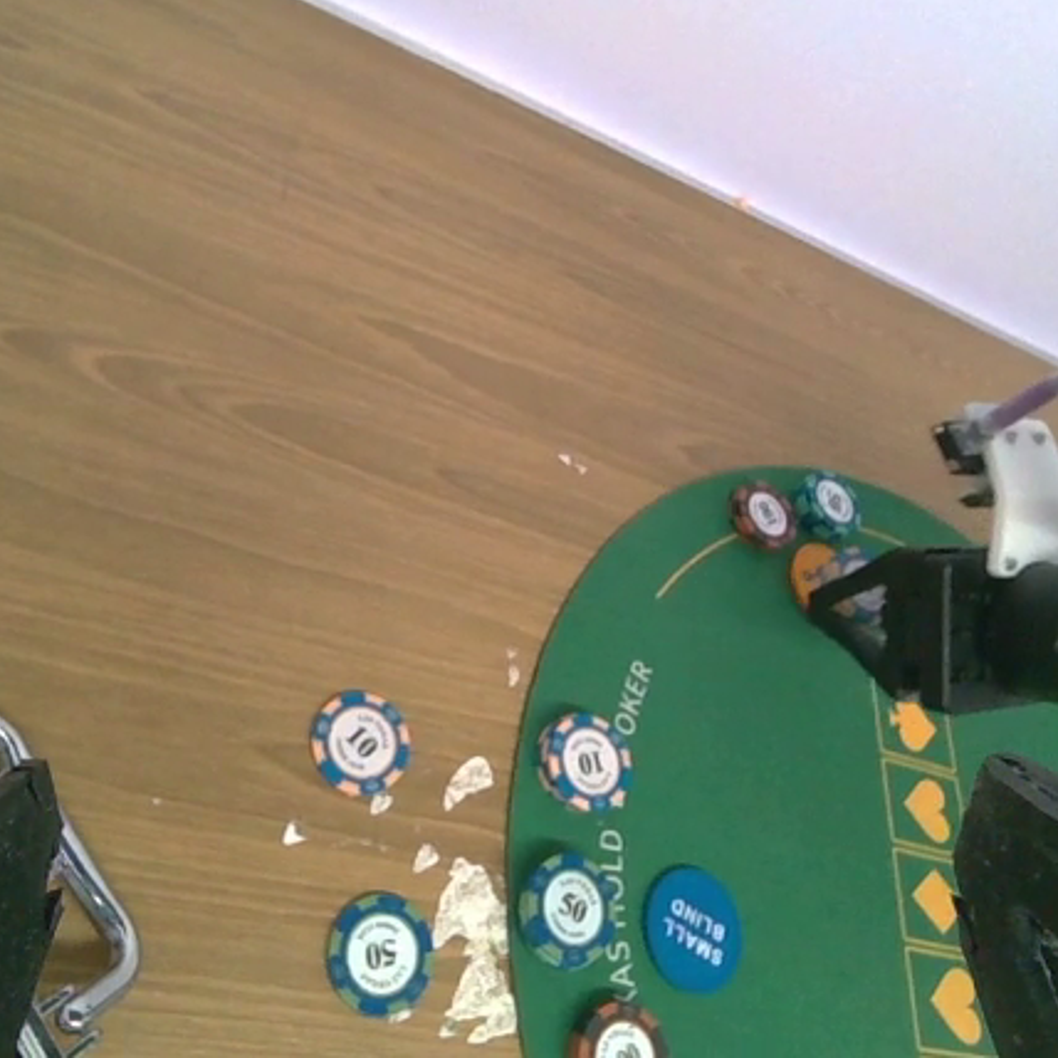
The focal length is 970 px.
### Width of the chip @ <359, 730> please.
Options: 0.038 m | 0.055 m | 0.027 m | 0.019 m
0.038 m

